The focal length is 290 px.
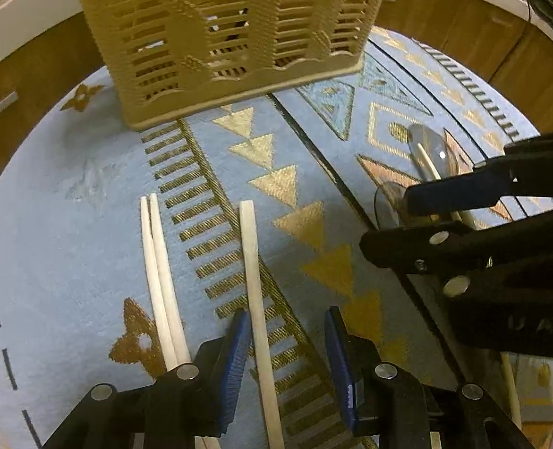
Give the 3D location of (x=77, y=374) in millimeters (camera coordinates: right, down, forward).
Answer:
(-104, 74, 108)

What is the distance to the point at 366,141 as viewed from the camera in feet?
0.572

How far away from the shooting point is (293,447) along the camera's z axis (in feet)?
0.335

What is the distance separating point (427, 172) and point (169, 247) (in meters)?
0.160

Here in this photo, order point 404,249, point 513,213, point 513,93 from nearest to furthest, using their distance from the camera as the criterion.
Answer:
point 404,249
point 513,213
point 513,93

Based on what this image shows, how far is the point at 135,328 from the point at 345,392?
0.102 m

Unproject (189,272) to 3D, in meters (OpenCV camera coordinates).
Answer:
(-0.042, 0.023, 0.134)

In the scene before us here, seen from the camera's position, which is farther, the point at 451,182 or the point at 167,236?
the point at 167,236

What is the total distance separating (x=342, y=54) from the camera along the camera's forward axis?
183 mm

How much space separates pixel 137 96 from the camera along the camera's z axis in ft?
0.489

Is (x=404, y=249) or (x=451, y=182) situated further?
(x=451, y=182)

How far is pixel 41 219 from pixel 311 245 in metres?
0.170

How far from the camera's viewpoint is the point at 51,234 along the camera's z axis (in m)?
0.138

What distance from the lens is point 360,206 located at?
15.4 cm

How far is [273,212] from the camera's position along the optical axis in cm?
15.0

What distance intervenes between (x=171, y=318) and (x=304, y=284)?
0.065m

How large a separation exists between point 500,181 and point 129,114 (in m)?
0.211

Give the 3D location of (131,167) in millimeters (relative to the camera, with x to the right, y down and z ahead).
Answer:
(-88, -35, 158)

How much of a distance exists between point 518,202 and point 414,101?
0.115 metres

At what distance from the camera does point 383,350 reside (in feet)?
0.403

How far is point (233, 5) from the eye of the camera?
12.0 cm

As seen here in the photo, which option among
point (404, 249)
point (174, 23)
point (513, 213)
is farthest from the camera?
point (513, 213)
